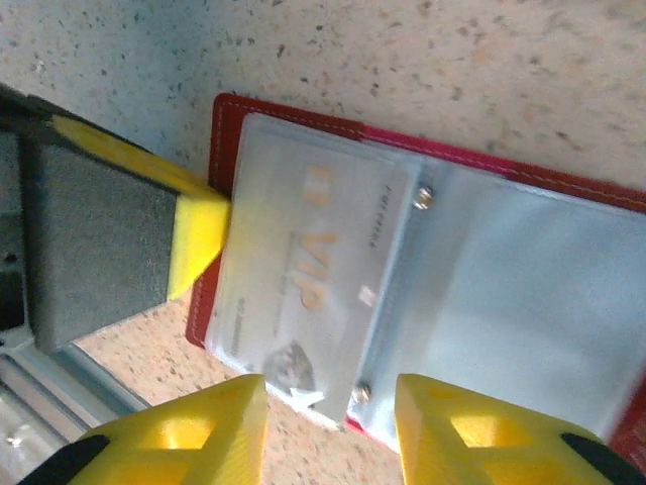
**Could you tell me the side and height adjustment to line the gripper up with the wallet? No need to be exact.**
Translate 2 inches to the right and 0 inches up.

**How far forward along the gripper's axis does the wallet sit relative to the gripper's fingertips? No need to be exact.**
Something like 1 inch.

